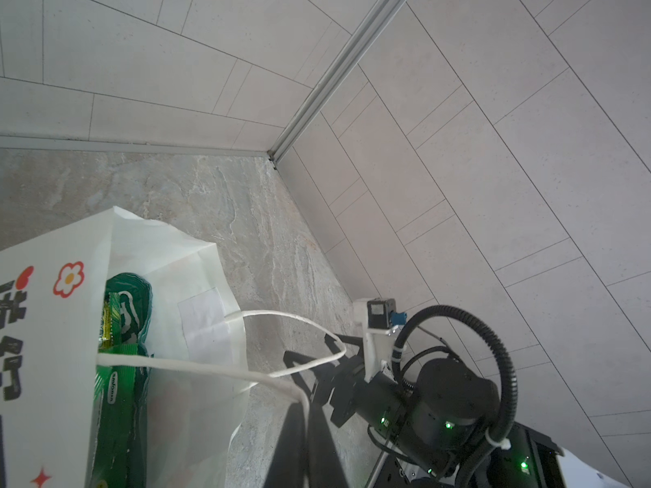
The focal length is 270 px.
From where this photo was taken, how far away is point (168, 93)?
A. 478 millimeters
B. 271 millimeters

A

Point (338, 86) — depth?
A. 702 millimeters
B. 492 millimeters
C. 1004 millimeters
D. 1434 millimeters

A

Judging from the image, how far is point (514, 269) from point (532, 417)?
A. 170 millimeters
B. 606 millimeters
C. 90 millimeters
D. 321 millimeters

D

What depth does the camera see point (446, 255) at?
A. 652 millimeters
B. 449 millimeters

A

